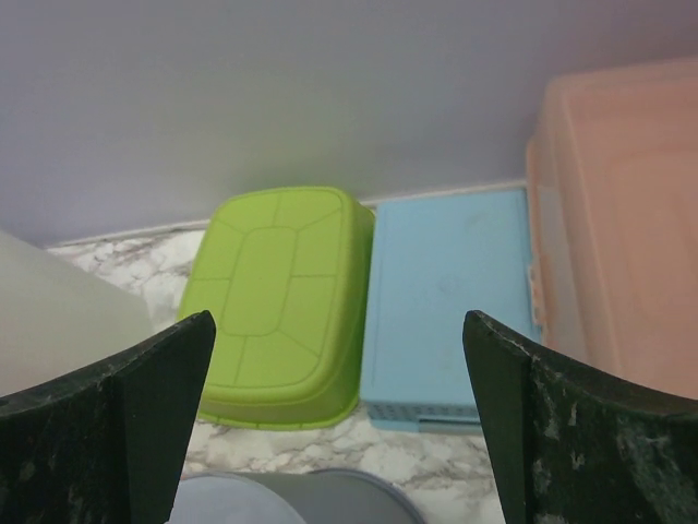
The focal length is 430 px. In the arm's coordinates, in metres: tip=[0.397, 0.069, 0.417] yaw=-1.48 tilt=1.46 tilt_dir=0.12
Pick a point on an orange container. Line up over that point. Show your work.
Orange container: pixel (614, 144)
Where the gripper would land: (442, 476)
Offset right in the image ≈ 0.201 m
Offset up in the image ≈ 0.233 m
Image right, in the arm's axes = (cos(yaw), sin(yaw)) = (cos(-1.48), sin(-1.48)) = (0.091, -0.996)
Image up, in the arm's axes = (-sin(yaw), cos(yaw)) = (0.996, 0.091)
Move = offset right × image right + offset up × image up = 0.201 × (0.091, -0.996) + 0.233 × (0.996, 0.091) = (0.250, -0.179) m
New position = tip + move = (0.397, 0.069) + (0.250, -0.179) = (0.647, -0.110) m
Distance to move = √(0.250² + (-0.179)²) = 0.307 m
Lined up before the move (within 0.02 m)? 0.307 ≥ 0.02, so no
